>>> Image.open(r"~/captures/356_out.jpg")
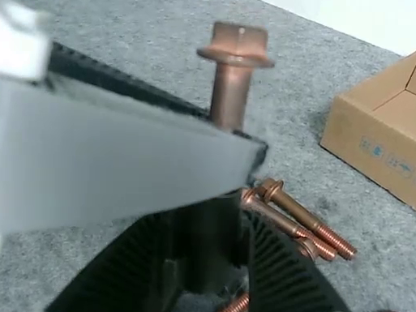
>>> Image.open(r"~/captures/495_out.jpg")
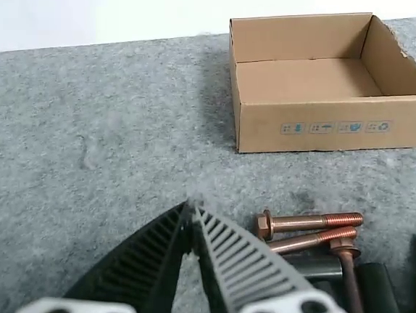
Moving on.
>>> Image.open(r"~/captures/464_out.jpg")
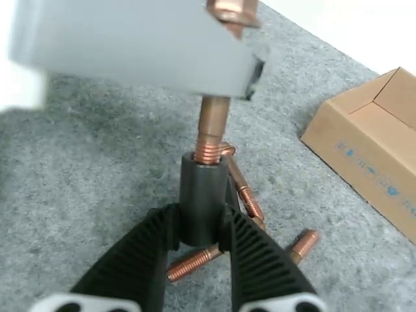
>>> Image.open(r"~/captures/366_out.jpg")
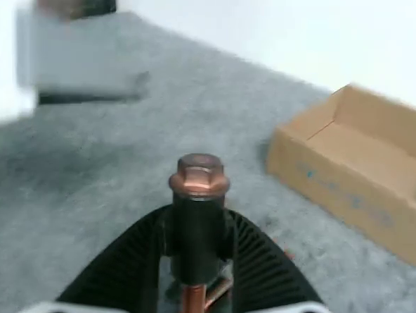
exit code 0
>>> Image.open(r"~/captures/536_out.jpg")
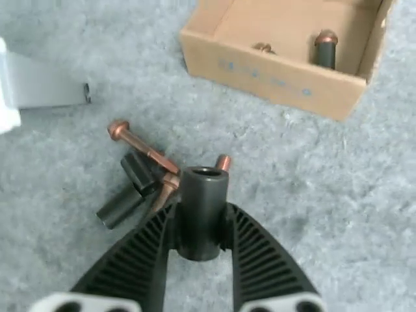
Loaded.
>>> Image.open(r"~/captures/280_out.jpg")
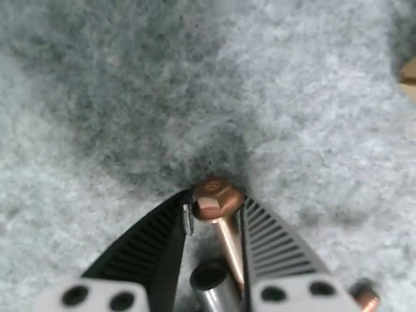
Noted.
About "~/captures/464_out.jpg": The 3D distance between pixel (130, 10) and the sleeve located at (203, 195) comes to 6.9 cm.
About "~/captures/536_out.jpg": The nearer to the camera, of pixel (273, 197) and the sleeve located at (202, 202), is the sleeve located at (202, 202).
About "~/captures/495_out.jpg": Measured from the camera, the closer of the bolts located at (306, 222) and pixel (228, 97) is the bolts located at (306, 222).
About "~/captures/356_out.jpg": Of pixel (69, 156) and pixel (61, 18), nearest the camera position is pixel (69, 156).
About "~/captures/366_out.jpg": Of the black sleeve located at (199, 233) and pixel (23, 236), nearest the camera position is the black sleeve located at (199, 233).
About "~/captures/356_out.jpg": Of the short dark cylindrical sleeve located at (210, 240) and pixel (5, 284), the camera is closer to the short dark cylindrical sleeve located at (210, 240).
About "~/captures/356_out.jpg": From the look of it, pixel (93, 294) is 8.2 cm from the camera.
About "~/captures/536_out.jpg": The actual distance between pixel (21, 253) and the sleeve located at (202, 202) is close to 18.6 cm.
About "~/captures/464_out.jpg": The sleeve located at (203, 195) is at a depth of 10.3 cm.
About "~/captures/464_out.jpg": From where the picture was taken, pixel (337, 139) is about 25.6 cm away.
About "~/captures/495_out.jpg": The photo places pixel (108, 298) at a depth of 8.1 cm.
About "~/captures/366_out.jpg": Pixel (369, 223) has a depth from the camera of 24.8 cm.
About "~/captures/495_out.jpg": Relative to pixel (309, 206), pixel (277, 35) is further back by 10.7 cm.
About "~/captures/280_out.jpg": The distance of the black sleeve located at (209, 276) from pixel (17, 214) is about 7.9 cm.
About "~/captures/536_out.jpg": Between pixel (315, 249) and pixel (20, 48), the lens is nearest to pixel (315, 249).
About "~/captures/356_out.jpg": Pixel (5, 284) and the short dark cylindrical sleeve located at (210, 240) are 15.9 cm apart.
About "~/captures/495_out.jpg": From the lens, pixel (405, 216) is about 22.6 cm away.
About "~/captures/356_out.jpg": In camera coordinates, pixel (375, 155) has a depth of 25.6 cm.
